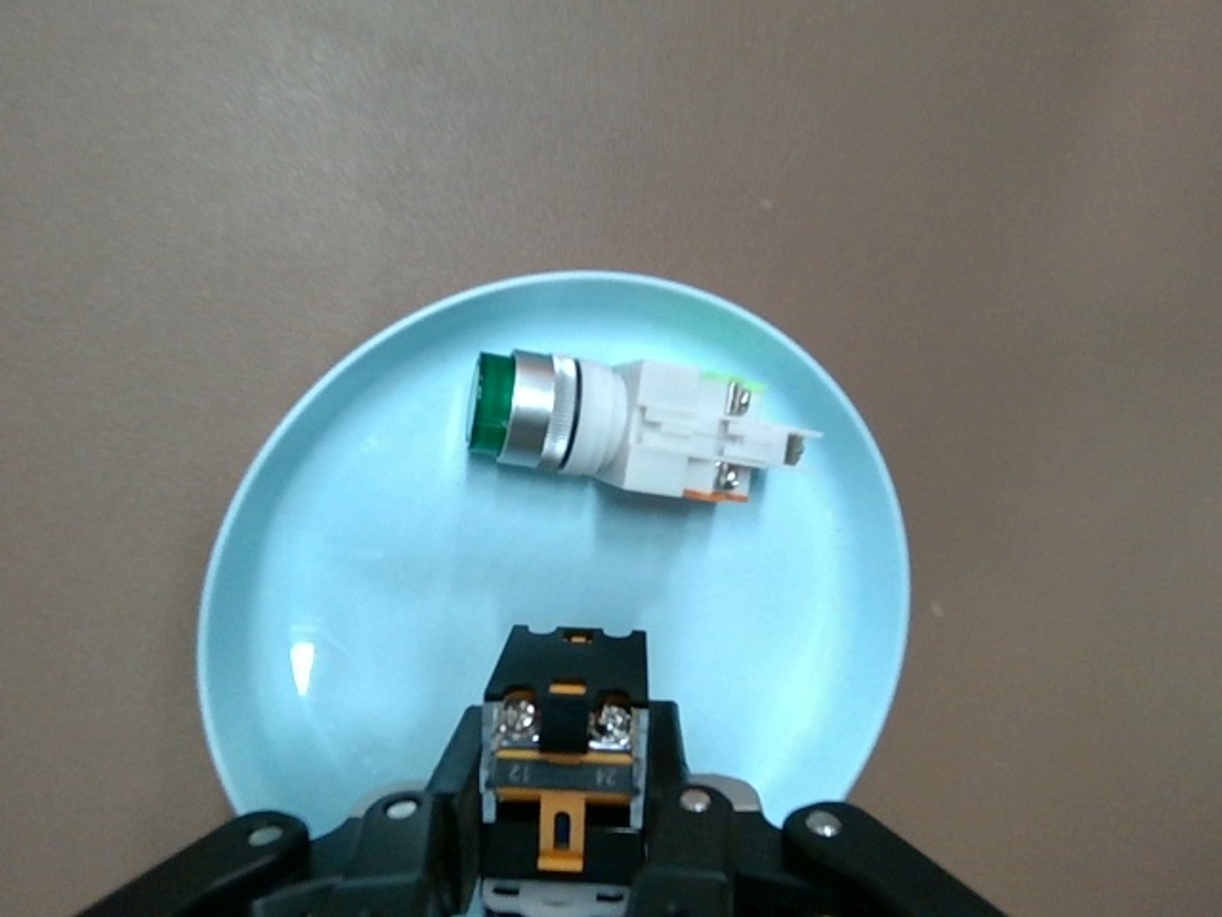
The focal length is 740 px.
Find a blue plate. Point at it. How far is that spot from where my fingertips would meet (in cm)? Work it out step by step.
Where the fingertips would meet: at (570, 746), depth ≈ 16.4 cm
Blue plate: at (379, 554), depth ≈ 18.3 cm
Forward = object depth - fingertip depth = 18.3 - 16.4 = 1.9 cm
Right of the fingertips ≈ -4.9 cm
Down from the fingertips ≈ -4.0 cm
Distance = √(forward² + right² + down²) = √(1.9² + (-4.9)² + (-4.0)²) = 6.6 cm
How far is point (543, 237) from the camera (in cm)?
19.1
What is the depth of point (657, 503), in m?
0.203
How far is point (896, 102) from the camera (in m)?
0.215
